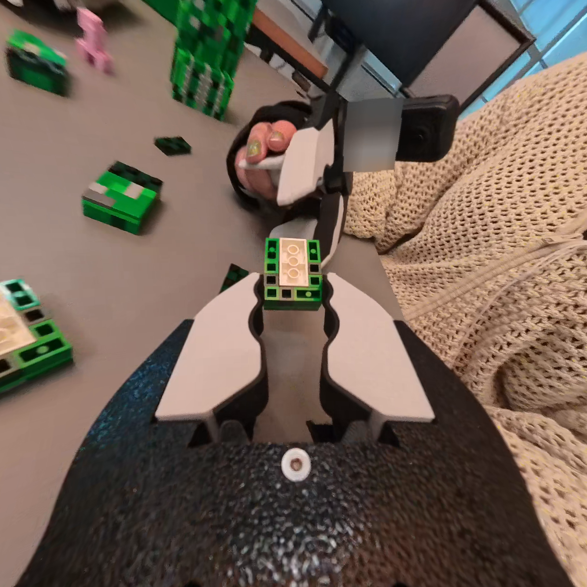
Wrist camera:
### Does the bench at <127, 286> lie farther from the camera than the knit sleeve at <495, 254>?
no

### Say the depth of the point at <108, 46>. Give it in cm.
The depth is 29.6 centimetres.

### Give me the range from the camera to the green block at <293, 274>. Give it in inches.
5.4 inches.

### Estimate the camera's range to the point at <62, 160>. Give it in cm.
About 17.5 centimetres.

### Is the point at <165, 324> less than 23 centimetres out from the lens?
yes

